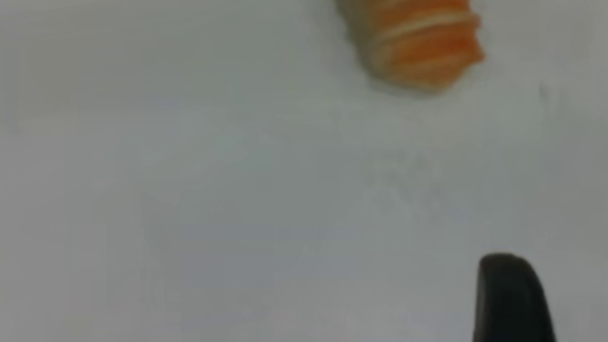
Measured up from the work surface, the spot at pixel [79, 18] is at 0.0 centimeters.
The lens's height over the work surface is 39.9 centimeters.
